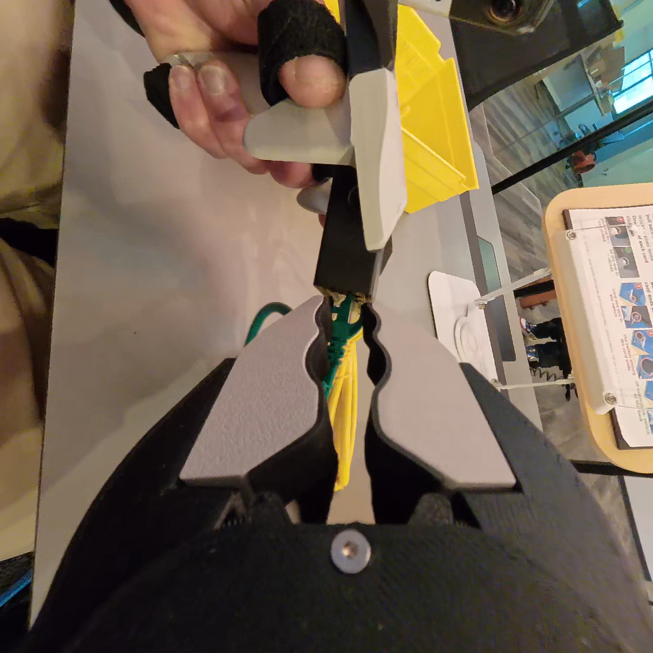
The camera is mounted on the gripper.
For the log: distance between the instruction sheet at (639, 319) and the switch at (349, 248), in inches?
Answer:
Estimated: 16.3 inches.
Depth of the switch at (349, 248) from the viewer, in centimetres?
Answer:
Maybe 12.6 centimetres.
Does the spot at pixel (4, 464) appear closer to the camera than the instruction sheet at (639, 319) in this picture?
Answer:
yes
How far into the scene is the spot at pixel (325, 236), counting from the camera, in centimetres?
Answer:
Its depth is about 12.9 centimetres.
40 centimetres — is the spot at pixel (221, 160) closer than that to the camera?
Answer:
yes
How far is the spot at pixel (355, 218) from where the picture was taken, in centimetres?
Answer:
Somewhere near 12.7 centimetres.
